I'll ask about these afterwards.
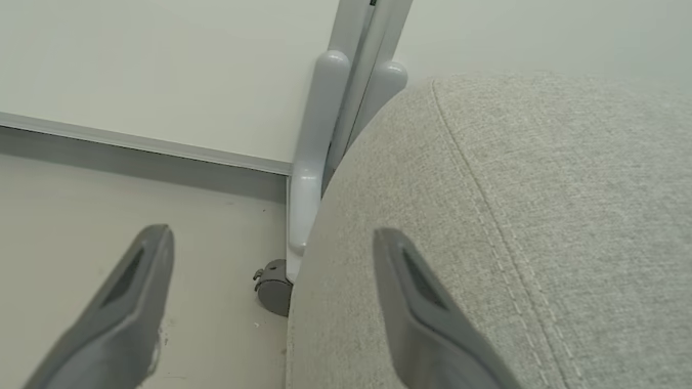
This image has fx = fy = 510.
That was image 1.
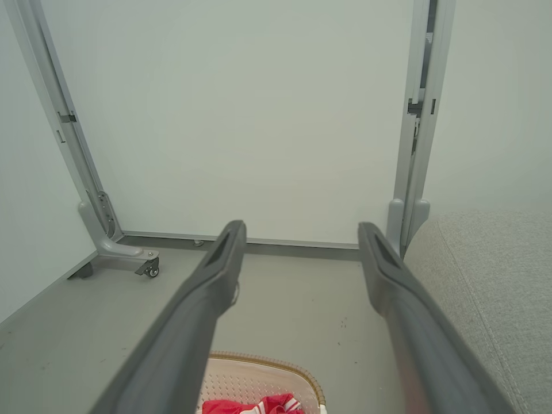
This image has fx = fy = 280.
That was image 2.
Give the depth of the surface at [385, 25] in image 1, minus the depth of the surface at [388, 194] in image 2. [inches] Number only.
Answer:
-7.8
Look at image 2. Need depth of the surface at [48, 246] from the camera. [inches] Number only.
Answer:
31.1
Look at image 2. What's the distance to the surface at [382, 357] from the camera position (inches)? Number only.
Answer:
23.8
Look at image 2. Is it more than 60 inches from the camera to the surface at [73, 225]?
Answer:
no
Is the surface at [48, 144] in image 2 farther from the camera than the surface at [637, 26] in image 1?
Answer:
yes
